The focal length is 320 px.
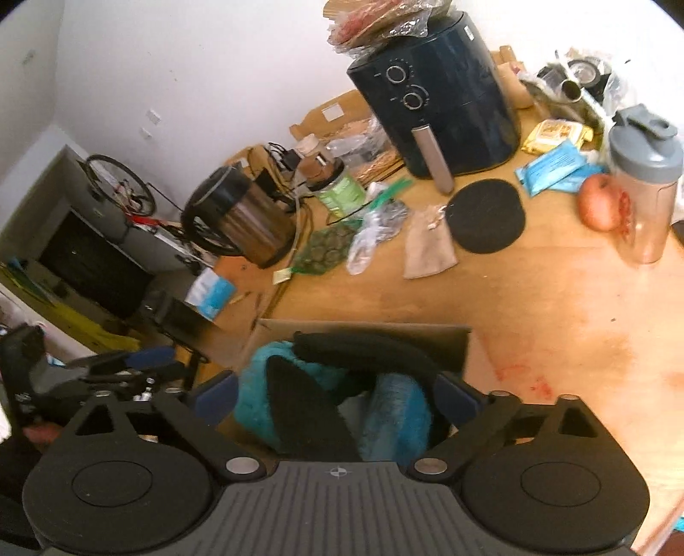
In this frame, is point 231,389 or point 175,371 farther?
point 175,371

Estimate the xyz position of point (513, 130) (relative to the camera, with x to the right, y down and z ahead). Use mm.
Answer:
(316, -300, 458)

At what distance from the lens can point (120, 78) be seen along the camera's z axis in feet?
3.387

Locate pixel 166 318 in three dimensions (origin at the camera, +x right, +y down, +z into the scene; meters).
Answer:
(-0.311, 0.039, 0.523)

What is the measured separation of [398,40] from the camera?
379 mm

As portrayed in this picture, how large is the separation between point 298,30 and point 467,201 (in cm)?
74.5

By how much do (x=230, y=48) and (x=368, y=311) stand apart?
1.009m

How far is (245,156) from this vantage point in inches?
50.12

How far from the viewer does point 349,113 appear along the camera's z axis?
2.908 feet

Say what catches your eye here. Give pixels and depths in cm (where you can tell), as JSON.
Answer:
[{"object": "loofah", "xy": [260, 385]}, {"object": "earmuffs", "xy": [367, 350], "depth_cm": 23.2}]

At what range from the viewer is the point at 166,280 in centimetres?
351.0

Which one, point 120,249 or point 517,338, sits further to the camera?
point 120,249

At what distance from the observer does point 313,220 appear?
2.570ft

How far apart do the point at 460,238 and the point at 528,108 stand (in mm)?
434

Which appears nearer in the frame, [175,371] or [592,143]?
[175,371]

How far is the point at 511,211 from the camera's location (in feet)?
1.256

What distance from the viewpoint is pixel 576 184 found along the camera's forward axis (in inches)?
14.18

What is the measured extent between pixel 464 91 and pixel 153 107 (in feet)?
4.892
